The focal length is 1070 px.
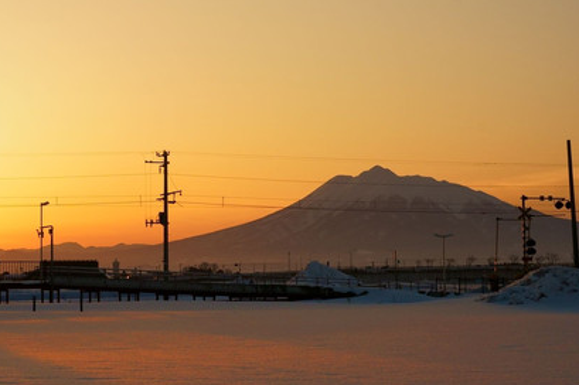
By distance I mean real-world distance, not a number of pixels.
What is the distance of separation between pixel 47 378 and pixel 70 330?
59.2ft

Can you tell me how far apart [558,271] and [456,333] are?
3033cm

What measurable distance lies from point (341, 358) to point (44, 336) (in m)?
12.5

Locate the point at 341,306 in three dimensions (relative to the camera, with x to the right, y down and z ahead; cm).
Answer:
(329, 740, 7048)

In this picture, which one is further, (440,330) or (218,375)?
(440,330)

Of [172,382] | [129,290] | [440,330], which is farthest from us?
[129,290]

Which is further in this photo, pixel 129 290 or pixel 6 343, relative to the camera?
pixel 129 290

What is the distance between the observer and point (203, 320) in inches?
1871

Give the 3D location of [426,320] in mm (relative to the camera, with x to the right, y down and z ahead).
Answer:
(5795, 5499, 47102)

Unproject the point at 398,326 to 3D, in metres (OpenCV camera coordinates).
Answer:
(4.14, 5.18, 42.39)

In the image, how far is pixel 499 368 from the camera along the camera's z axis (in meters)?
23.7

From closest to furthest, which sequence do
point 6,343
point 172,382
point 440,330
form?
point 172,382 < point 6,343 < point 440,330

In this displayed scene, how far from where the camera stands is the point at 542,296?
63.0 meters

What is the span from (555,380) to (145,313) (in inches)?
1435

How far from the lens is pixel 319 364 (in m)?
24.7

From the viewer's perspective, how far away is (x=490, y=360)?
26.0m

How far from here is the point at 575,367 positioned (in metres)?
24.1

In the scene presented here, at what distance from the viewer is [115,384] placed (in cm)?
1991

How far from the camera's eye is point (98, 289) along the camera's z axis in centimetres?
7679

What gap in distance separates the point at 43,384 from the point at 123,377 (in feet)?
6.73

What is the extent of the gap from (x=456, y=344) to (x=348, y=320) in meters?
16.5

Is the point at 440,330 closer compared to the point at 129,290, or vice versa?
the point at 440,330

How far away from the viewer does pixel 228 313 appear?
186 feet
